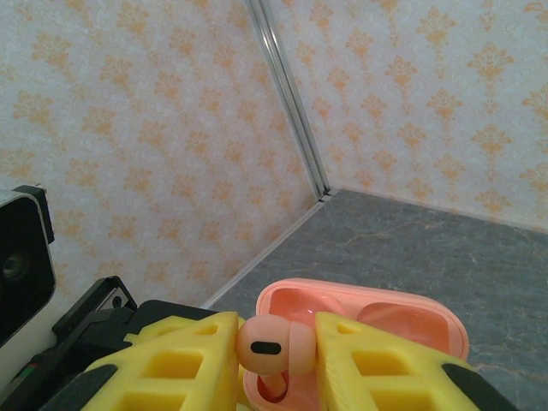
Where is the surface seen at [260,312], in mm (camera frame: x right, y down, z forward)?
(-5, 36, 109)

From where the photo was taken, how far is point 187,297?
0.77 meters

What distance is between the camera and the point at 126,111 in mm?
606

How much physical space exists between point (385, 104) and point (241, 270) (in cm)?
46.6

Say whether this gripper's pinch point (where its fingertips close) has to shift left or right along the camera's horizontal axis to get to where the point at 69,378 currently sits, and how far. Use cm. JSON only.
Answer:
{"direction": "left", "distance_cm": 6.9}

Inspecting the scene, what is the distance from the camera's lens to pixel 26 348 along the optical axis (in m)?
0.12

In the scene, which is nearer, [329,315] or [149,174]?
[329,315]

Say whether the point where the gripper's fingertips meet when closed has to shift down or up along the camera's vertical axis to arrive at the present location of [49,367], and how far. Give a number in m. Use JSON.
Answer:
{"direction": "down", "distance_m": 0.019}

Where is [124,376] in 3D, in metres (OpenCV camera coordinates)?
(-0.028, 0.032, 0.060)

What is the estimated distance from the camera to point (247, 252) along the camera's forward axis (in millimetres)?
844

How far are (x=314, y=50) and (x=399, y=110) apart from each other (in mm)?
220

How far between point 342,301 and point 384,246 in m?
0.59

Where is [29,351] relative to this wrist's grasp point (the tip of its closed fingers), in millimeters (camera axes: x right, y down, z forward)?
(-88, 17, 24)

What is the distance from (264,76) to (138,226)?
1.417 feet

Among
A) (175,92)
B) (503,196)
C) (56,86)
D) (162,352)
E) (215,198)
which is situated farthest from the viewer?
(215,198)

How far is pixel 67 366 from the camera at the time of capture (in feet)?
0.36

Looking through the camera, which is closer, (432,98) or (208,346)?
(208,346)

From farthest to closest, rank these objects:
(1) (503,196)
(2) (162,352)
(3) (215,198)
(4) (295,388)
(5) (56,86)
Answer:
(3) (215,198) > (1) (503,196) > (5) (56,86) > (4) (295,388) > (2) (162,352)

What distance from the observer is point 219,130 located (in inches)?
28.78

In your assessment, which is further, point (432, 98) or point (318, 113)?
point (318, 113)

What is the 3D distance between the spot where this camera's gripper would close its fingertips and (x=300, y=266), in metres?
0.61

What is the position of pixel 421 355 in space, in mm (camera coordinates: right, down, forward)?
(29, 31, 67)

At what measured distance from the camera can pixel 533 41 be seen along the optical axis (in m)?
0.43

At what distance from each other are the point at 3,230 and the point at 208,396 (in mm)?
76

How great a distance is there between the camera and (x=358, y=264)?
25.35 inches

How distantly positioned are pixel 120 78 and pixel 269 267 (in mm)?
469

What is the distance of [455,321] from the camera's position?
91mm
